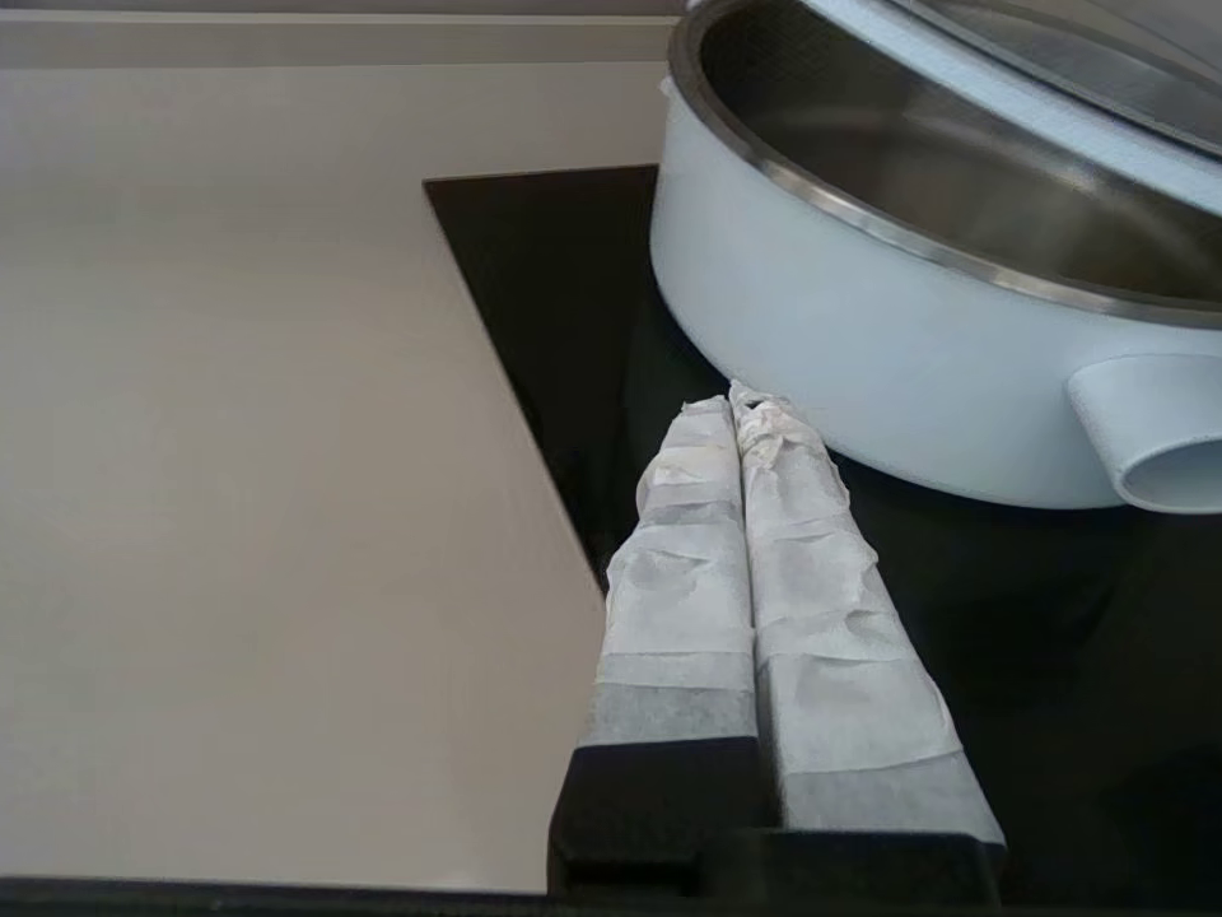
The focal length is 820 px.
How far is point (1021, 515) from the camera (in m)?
0.346
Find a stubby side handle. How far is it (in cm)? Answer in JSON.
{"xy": [1200, 438], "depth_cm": 25.3}
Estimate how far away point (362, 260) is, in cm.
40.9
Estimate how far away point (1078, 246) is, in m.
0.468
